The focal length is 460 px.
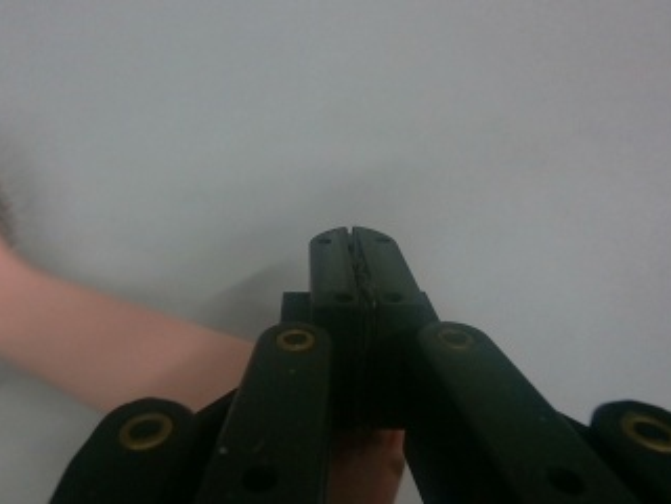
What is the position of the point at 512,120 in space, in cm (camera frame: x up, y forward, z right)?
(4.7, 16.9, 6.4)

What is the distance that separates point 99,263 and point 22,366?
4.0 cm

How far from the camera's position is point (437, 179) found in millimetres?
154

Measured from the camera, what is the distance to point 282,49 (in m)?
0.169

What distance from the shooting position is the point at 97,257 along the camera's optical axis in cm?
12.7

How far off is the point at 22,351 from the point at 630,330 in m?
0.161

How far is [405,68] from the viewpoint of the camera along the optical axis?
173 millimetres

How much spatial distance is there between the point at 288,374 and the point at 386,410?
1.00 inches

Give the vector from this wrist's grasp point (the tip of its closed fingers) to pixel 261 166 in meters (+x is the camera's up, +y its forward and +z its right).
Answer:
(0.035, 0.033, -0.026)

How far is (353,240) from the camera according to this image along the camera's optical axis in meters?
0.107

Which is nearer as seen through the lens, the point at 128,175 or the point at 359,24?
the point at 128,175

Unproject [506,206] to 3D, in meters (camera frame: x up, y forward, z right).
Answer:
(0.015, 0.153, 0.056)

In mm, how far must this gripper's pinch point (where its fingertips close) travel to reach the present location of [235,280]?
35

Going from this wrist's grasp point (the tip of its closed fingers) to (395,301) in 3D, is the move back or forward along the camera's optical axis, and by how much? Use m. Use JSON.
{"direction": "back", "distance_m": 0.032}

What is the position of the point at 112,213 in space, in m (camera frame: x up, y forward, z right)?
(0.012, 0.133, -0.068)

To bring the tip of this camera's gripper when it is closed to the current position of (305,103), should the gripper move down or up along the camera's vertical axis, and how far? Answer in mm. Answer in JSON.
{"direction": "up", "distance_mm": 60}

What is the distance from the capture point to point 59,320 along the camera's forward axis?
0.313 feet

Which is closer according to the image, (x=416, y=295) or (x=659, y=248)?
(x=416, y=295)

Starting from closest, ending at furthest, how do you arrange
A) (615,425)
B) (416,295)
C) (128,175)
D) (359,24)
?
(615,425) < (416,295) < (128,175) < (359,24)

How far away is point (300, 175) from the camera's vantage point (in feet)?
0.484

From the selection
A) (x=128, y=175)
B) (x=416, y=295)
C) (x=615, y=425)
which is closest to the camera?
(x=615, y=425)

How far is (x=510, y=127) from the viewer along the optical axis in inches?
6.59

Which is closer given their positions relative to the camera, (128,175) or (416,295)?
(416,295)

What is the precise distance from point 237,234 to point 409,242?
0.173 ft

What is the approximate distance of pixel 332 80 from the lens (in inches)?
6.53

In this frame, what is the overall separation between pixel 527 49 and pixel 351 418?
17.0cm

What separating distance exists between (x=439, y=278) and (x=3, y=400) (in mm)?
122
